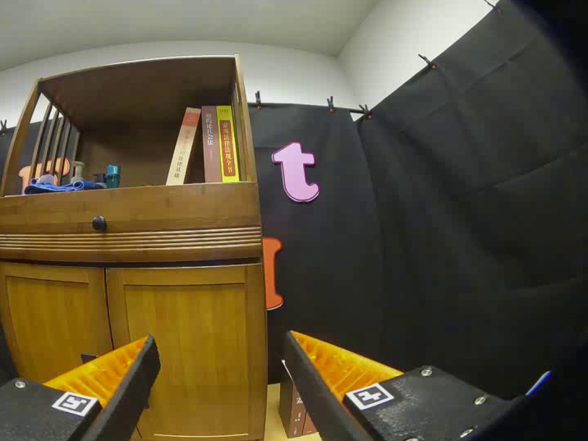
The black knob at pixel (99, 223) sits 350mm from the camera.
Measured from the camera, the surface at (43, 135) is 475mm away.
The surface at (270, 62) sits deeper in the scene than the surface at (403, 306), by 1002mm.
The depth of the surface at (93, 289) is 341mm.
